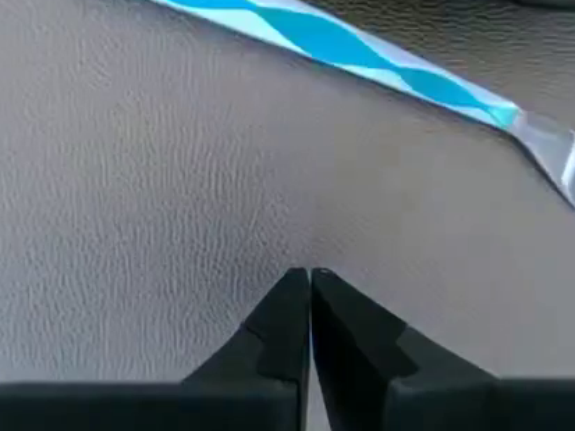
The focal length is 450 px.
Question: need distance the surface at 238,157 to the surface at 269,81
A: 7.1 centimeters B: 13.0 centimeters C: 2.1 centimeters D: 3.9 centimeters
Answer: C

Question: What's the depth of the surface at 238,157 in this frame?
A: 25.8 centimeters B: 7.8 centimeters C: 17.3 centimeters D: 11.6 centimeters
Answer: D

Question: What's the distance between the surface at 137,4 and the surface at 64,288?
A: 7.4 centimeters B: 12.0 centimeters
Answer: A

Question: Depth to the surface at 78,74, please.
A: 5.8 centimeters B: 11.1 centimeters
Answer: B

